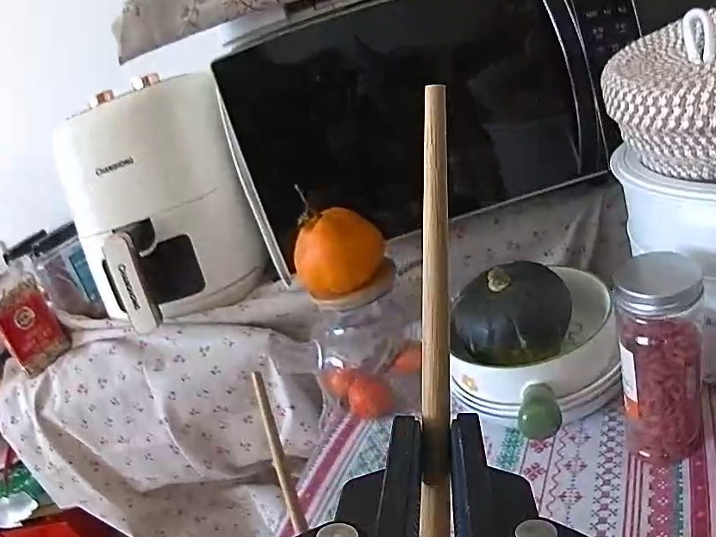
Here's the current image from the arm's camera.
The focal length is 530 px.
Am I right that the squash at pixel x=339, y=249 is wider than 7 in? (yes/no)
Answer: No.
